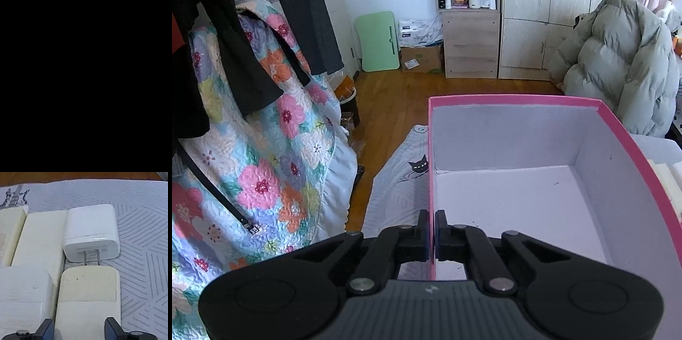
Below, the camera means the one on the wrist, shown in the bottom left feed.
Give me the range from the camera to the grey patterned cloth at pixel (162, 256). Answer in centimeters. 22.3 centimeters.
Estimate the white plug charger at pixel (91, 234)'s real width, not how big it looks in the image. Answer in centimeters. 5.3 centimeters or so.
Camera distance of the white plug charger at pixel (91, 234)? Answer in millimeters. Depth: 217 millimeters.
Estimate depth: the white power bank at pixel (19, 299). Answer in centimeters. 18.1 centimeters, roughly.
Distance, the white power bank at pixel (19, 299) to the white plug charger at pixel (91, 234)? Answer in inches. I get 3.6 inches.
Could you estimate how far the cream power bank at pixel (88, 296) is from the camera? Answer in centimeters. Close to 18.9 centimeters.
